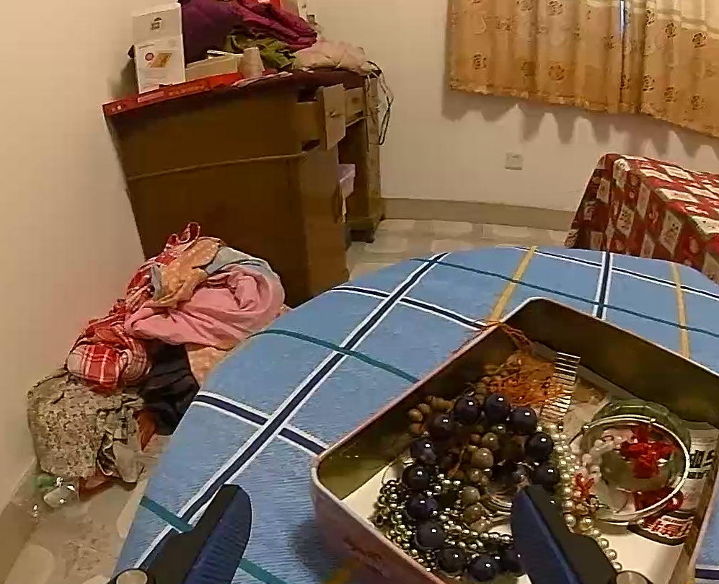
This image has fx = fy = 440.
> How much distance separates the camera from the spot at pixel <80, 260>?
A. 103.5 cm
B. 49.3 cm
A
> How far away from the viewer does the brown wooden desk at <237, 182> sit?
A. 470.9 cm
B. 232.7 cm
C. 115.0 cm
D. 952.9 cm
C
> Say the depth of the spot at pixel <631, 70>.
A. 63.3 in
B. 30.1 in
A
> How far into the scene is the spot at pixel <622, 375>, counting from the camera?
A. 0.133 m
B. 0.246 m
B
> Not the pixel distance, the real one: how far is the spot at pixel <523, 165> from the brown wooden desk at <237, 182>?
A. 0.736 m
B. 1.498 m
B
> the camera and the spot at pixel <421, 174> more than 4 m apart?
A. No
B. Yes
A
